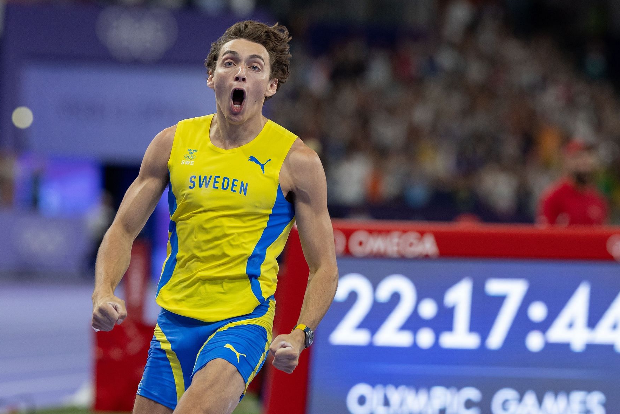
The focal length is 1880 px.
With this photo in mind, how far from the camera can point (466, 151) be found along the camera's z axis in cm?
3908

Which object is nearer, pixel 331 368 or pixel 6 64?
pixel 331 368

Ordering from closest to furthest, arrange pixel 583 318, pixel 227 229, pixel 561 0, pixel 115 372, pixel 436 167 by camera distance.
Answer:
pixel 227 229 → pixel 583 318 → pixel 115 372 → pixel 436 167 → pixel 561 0

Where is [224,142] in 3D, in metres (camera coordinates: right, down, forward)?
(-0.34, -0.26, 7.62)

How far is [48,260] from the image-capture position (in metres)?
41.6

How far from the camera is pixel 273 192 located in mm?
7450

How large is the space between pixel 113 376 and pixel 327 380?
151 inches

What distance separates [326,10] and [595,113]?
25.0 ft

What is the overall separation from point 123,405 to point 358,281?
400 cm

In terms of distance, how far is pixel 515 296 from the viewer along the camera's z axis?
474 inches

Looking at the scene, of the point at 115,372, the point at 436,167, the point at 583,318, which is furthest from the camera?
the point at 436,167

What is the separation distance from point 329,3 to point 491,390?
35.0 m

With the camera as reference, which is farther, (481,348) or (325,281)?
(481,348)

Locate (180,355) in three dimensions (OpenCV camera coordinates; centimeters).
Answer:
(-51, 58, 739)

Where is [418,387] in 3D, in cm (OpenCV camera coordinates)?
(69, 115, 1198)

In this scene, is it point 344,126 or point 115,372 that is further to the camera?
point 344,126

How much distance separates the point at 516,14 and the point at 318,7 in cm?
653

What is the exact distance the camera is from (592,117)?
42.2 metres

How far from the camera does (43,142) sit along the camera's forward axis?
4262 centimetres

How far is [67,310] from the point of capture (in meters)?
31.7

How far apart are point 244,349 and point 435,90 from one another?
35564 mm

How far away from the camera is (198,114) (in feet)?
143

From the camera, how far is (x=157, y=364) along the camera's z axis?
747 cm
